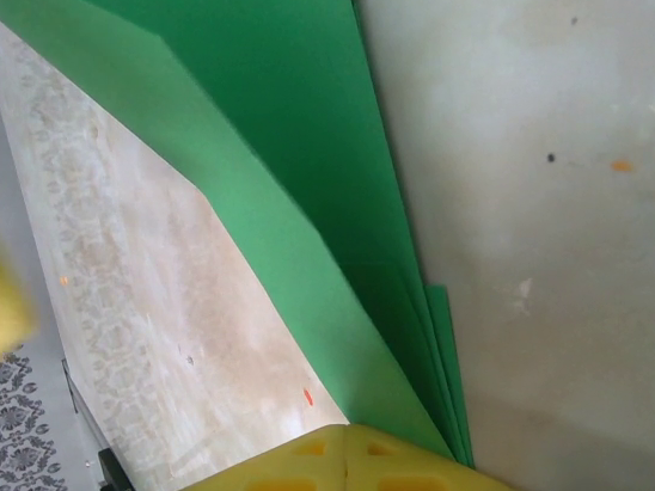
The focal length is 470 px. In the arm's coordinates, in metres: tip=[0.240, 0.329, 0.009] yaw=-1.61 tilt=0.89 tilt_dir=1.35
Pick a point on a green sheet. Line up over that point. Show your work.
Green sheet: at (242, 78)
Going straight down, the gripper lands at: (366, 440)
Offset right in the image ≈ -0.009 m
Offset up in the image ≈ 0.068 m
Image right, in the arm's axes = (cos(yaw), sin(yaw)) = (cos(-1.61), sin(-1.61)) = (-0.039, -0.999)
Image up, in the arm's axes = (-sin(yaw), cos(yaw)) = (0.999, -0.039)
Move = offset right * image right + offset up * image up = -0.009 * (-0.039, -0.999) + 0.068 * (0.999, -0.039) = (0.068, 0.006) m
Target = tip + move = (0.240, 0.329) + (0.068, 0.006) = (0.308, 0.335) m
Distance to move = sqrt(0.068^2 + 0.006^2) = 0.068 m
Already lined up (within 0.02 m)? 0.068 >= 0.02, so no
